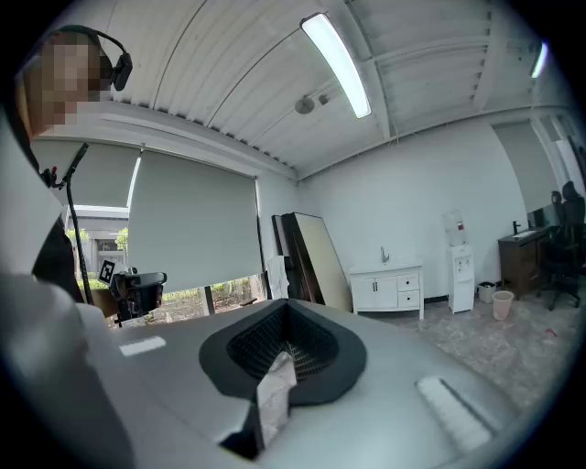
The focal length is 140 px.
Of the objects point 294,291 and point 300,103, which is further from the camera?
point 294,291

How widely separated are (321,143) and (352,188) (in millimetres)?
997

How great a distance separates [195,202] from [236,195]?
0.67 m

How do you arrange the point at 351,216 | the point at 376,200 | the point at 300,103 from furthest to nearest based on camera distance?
the point at 351,216 > the point at 376,200 > the point at 300,103

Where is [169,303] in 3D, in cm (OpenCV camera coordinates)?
(-141.9, 85.6, 120.1)

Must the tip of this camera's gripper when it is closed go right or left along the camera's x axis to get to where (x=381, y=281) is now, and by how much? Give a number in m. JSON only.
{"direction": "right", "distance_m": 1.268}

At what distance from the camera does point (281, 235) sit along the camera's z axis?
2159mm

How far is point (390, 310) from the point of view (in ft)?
5.00

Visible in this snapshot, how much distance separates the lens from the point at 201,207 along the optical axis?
5.341 ft

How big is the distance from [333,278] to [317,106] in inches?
99.93

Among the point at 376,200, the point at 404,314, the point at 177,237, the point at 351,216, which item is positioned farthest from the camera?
the point at 351,216

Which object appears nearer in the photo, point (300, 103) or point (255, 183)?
point (300, 103)

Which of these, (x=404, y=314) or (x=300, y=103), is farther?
(x=404, y=314)

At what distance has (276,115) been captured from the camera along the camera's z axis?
153.7 centimetres

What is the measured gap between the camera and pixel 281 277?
5.443 ft

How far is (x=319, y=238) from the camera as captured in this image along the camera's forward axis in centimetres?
232.0

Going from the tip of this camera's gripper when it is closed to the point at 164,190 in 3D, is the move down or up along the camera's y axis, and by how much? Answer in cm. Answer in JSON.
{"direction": "up", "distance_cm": 53.2}

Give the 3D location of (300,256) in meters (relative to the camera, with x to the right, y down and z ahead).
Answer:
(0.152, 0.368, 2.005)

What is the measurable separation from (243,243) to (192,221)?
78.2 centimetres

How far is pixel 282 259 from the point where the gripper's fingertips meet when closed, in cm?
167.1

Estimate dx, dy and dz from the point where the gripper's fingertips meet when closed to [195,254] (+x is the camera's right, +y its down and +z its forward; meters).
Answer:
(-1.137, 0.226, 1.355)

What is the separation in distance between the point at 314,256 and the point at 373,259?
110.3cm

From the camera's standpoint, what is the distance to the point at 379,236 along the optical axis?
2110mm

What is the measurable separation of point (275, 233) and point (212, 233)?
36.58 inches

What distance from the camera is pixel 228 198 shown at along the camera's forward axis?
1.97 meters

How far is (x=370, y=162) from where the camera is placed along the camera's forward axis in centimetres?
219.8

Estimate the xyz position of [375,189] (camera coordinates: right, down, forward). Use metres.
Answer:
(1.507, -0.740, 2.154)
